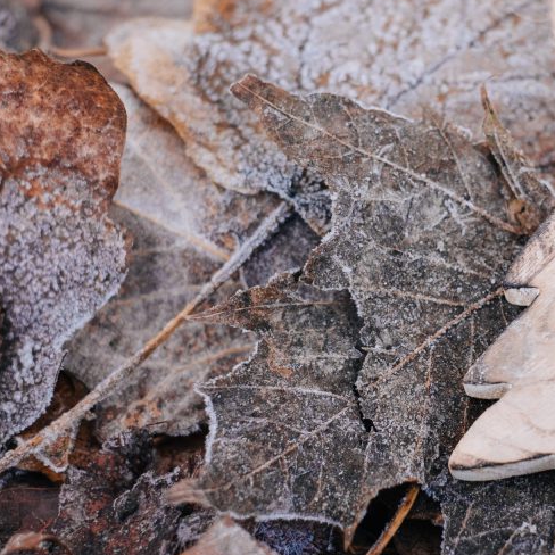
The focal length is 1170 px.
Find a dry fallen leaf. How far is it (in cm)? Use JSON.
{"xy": [170, 276], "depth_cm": 23.1}
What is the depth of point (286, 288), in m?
0.205
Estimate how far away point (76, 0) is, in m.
0.311
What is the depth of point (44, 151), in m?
0.222
